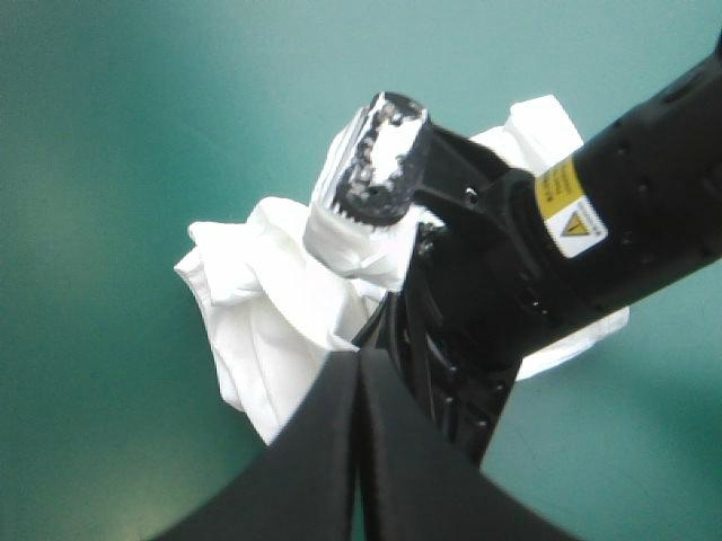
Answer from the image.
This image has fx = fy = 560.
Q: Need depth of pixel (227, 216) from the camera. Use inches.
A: around 16.1 inches
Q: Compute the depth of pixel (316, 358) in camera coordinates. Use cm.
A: around 37.5 centimetres
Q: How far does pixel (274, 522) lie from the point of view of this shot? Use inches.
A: around 2.4 inches
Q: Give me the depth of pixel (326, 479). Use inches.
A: around 2.8 inches
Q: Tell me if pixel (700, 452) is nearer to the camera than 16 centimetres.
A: no
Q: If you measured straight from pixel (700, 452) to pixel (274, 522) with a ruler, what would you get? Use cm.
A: around 39.6 centimetres
